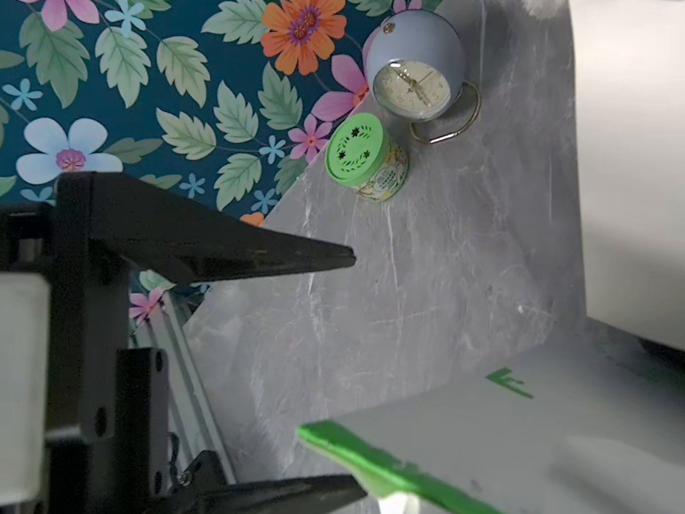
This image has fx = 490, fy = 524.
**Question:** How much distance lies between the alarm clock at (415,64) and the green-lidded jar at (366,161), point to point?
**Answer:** About 9.0 centimeters.

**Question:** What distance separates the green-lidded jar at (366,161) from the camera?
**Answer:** About 45.4 centimeters.

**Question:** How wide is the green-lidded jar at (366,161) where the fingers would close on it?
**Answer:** About 8.0 centimeters.

